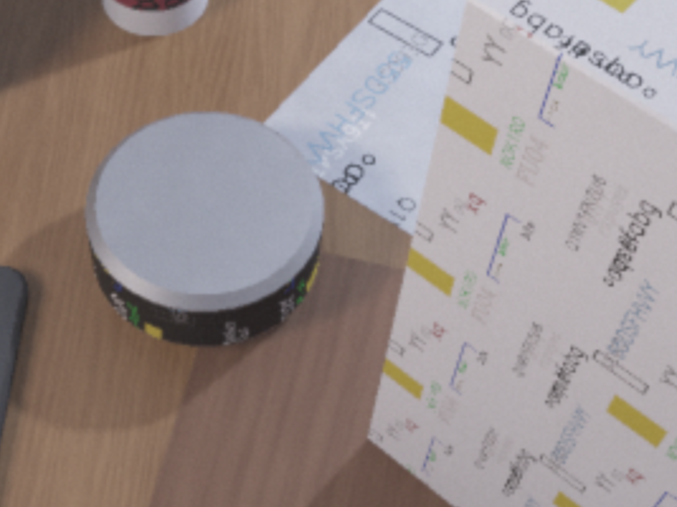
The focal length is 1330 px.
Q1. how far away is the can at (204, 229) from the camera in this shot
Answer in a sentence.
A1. Relative to the camera, the can at (204, 229) sits at a depth of 460 mm.

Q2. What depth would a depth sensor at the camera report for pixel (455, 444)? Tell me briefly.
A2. The picture puts pixel (455, 444) at a depth of 417 mm.

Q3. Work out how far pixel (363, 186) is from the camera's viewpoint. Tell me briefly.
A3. Pixel (363, 186) lies at roughly 517 mm from the camera.

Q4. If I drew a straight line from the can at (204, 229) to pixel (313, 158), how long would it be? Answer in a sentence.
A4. The estimated distance from pixel (313, 158) to the can at (204, 229) is 78 mm.

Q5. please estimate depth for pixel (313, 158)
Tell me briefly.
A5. Pixel (313, 158) lies at roughly 523 mm from the camera.

